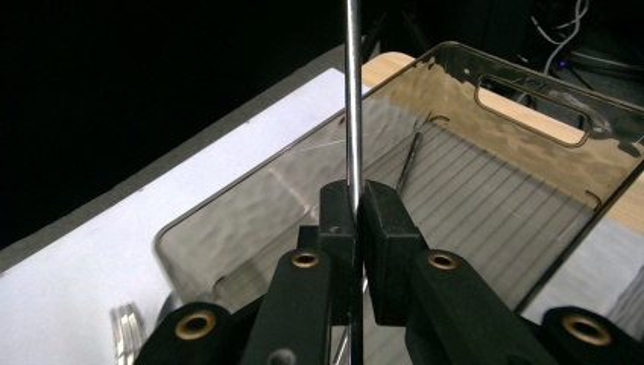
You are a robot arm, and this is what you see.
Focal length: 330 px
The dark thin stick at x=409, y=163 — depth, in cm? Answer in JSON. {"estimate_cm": 28.2}
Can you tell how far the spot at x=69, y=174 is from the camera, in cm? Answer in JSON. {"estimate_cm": 109.5}
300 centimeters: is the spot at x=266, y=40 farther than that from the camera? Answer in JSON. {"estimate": false}
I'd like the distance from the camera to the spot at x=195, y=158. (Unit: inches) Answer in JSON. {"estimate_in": 13.1}
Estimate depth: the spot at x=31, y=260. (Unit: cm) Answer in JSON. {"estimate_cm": 28.1}
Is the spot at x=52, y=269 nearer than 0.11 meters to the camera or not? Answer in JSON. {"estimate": false}
